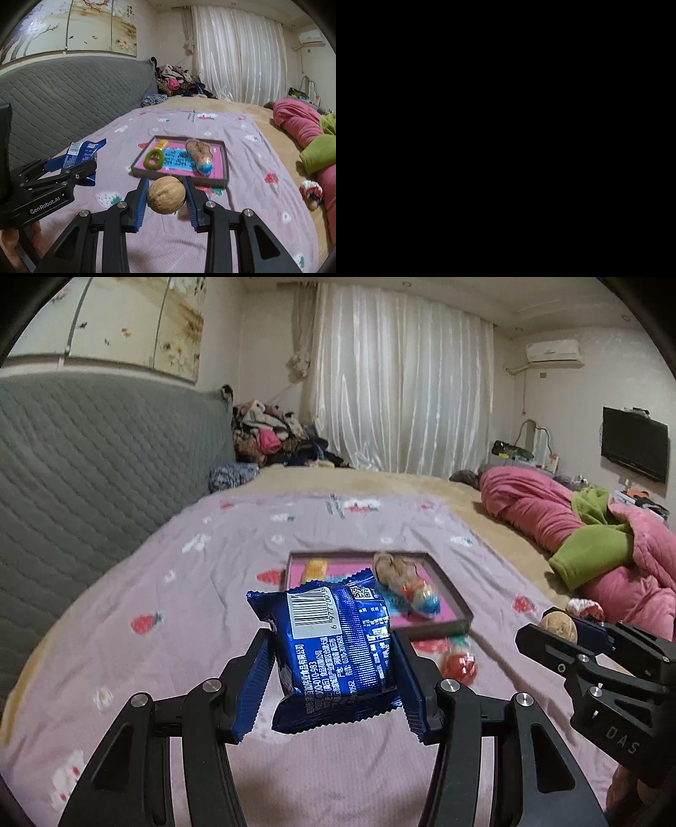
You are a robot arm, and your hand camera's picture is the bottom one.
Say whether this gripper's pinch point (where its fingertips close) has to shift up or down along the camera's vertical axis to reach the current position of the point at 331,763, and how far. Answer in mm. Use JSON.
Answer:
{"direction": "down", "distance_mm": 160}

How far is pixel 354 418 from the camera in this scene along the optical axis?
2.293m

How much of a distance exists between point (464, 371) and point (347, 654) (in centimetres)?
338.0

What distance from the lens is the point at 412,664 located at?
0.091 m

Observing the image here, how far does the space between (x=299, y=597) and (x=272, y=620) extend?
0.016 metres

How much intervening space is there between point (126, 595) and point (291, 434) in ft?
5.887

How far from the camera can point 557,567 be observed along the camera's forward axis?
0.500 meters

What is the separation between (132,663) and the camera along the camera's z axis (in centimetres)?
26.7

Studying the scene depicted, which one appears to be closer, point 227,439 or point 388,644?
point 388,644

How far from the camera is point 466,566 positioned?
0.570 m

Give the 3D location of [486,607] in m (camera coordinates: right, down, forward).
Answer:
(0.293, 0.078, 0.439)

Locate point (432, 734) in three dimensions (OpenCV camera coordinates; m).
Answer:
(0.029, 0.050, 0.062)

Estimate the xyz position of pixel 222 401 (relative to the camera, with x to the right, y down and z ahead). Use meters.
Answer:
(-0.750, -1.112, 1.387)

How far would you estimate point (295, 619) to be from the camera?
10.8cm

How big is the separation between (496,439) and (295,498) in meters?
3.052

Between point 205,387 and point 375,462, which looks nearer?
point 205,387

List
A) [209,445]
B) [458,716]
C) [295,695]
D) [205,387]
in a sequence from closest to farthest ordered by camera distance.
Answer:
1. [458,716]
2. [295,695]
3. [209,445]
4. [205,387]

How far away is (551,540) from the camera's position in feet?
2.076

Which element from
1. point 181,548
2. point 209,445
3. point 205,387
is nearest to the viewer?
point 181,548

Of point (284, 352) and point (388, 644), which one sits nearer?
point (388, 644)

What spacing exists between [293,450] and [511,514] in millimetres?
1537

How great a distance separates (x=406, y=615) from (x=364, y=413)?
2.462 m

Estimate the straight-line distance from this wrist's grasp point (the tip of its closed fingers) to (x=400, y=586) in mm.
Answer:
345

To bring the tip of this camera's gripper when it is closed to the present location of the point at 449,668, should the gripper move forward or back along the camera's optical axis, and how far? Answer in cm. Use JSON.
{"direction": "forward", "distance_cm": 14.1}

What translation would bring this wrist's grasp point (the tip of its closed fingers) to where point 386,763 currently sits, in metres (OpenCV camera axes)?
(0.053, 0.161, 0.073)

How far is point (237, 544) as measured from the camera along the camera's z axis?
0.607 meters

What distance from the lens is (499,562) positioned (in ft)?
1.952
